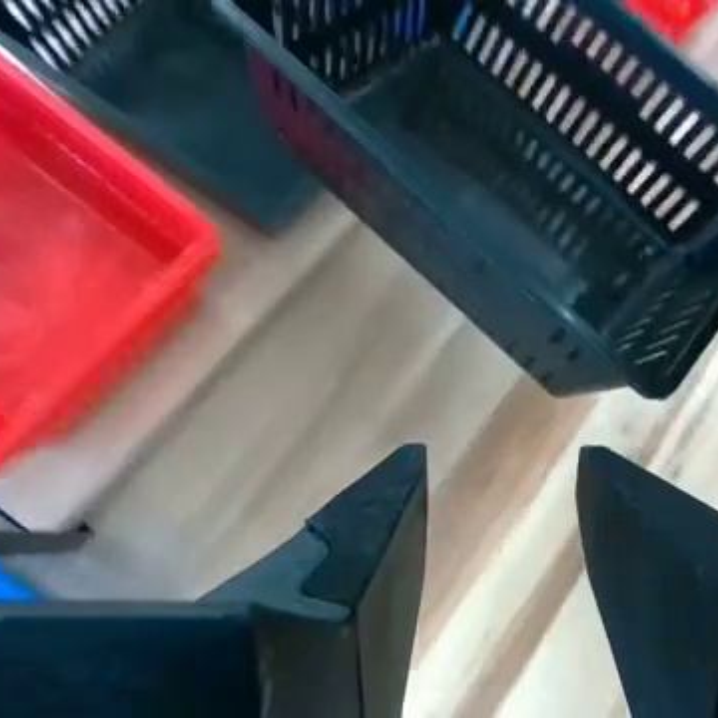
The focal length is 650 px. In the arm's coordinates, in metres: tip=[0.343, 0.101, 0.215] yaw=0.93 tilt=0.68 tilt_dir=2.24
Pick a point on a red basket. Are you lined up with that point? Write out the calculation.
Red basket: pixel (14, 256)
Where the gripper would land if it went straight down: (386, 538)
Error right in the picture ≈ -0.169 m
Error up in the picture ≈ 0.115 m
Picture right, in the arm's axes = (cos(yaw), sin(yaw)) = (cos(0.93), sin(0.93)) = (0.598, 0.802)
Picture up, in the arm's axes = (-sin(yaw), cos(yaw)) = (-0.802, 0.598)
Move = error right × picture right + error up × picture up = -0.169 × (0.598, 0.802) + 0.115 × (-0.802, 0.598) = (-0.193, -0.067) m
Target = tip + move = (0.343, 0.101) + (-0.193, -0.067) = (0.150, 0.034) m
Length of the move = √((-0.193)² + (-0.067)²) = 0.204 m
Lined up (within 0.02 m)? 0.204 ≥ 0.02, so no
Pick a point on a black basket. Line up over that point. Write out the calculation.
Black basket: pixel (142, 60)
Where the gripper would land if it went straight down: (386, 538)
Error right in the picture ≈ -0.133 m
Error up in the picture ≈ 0.227 m
Picture right, in the arm's axes = (cos(yaw), sin(yaw)) = (cos(0.93), sin(0.93)) = (0.598, 0.802)
Picture up, in the arm's axes = (-sin(yaw), cos(yaw)) = (-0.802, 0.598)
Move = error right × picture right + error up × picture up = -0.133 × (0.598, 0.802) + 0.227 × (-0.802, 0.598) = (-0.262, 0.029) m
Target = tip + move = (0.343, 0.101) + (-0.262, 0.029) = (0.081, 0.130) m
Length of the move = √((-0.262)² + 0.029²) = 0.264 m
Lined up to begin with (within 0.02 m)? 0.264 ≥ 0.02, so no
